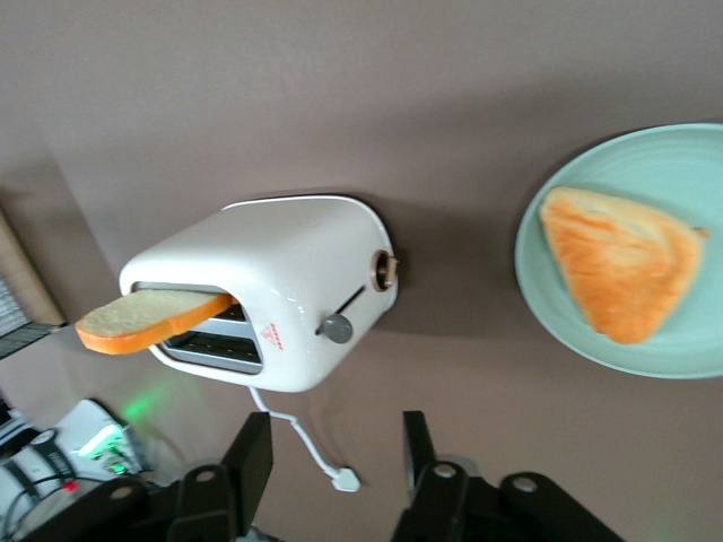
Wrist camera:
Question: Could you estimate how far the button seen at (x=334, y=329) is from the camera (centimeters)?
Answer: 31.7 cm.

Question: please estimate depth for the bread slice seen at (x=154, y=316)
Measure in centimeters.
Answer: 32.8 cm.

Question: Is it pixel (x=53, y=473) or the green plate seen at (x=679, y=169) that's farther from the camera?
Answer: Pixel (x=53, y=473).

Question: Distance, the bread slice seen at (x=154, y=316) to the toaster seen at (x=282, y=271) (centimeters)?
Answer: 10.6 cm.

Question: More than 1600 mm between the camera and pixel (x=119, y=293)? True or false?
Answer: False.

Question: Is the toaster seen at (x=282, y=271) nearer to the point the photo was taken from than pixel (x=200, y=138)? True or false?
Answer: True.

